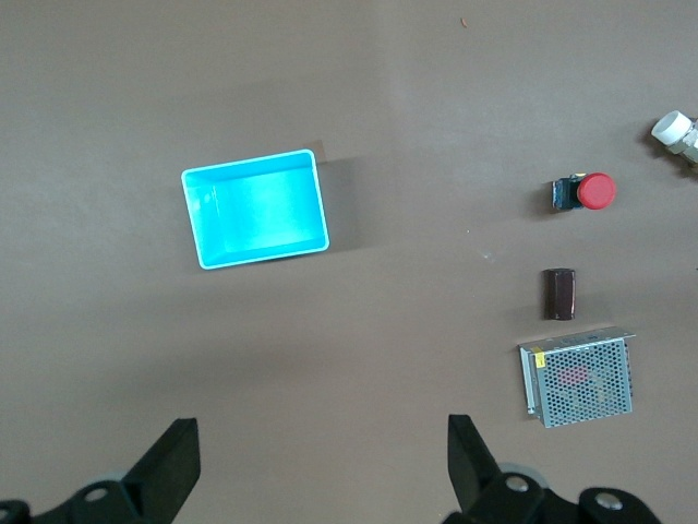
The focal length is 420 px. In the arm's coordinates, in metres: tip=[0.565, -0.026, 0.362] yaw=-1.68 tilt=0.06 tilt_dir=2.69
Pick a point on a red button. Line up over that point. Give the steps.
Red button: pixel (594, 191)
Where the gripper would land: (350, 273)
Error right in the image ≈ 0.261 m
Error up in the image ≈ 0.096 m
Image right, in the arm's axes = (cos(yaw), sin(yaw)) = (cos(-1.68), sin(-1.68)) = (-0.109, -0.994)
Image up, in the arm's axes = (-sin(yaw), cos(yaw)) = (0.994, -0.109)
Move = error right × image right + error up × image up = 0.261 × (-0.109, -0.994) + 0.096 × (0.994, -0.109) = (0.067, -0.270) m
Target = tip + move = (0.565, -0.026) + (0.067, -0.270) = (0.632, -0.296) m
Distance to move = √(0.067² + (-0.270)²) = 0.278 m
Lined up already (within 0.02 m)? 0.278 ≥ 0.02, so no
